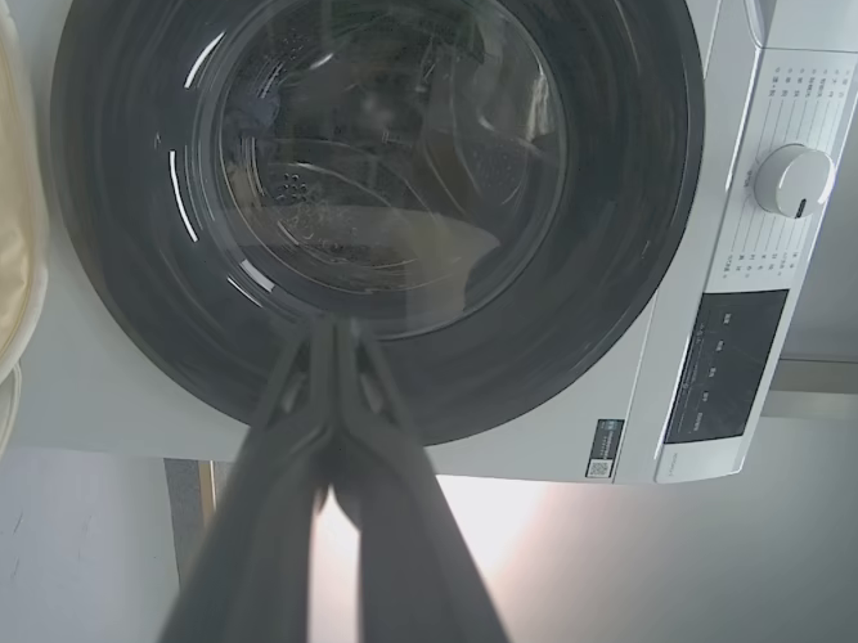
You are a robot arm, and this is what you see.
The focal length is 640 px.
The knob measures five centimetres across.
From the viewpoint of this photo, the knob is forty-four centimetres away.
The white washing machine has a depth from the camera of forty-eight centimetres.
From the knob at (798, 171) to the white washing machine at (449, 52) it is twenty-six centimetres.
